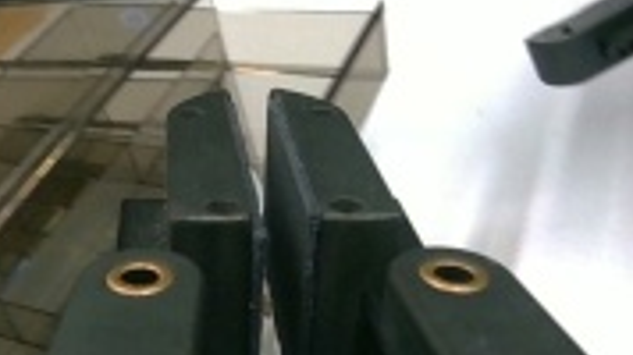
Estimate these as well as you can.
Of point (x=624, y=271) and point (x=620, y=44), nearest the camera position is point (x=620, y=44).
From the look of it, point (x=90, y=321) is 6.7 centimetres from the camera.
From the viewpoint, point (x=400, y=58) is farther than point (x=627, y=232) by approximately 12.8 centimetres.
The image puts point (x=232, y=65) at a depth of 31.4 centimetres.
Point (x=542, y=172) sits 34.1 centimetres from the camera.
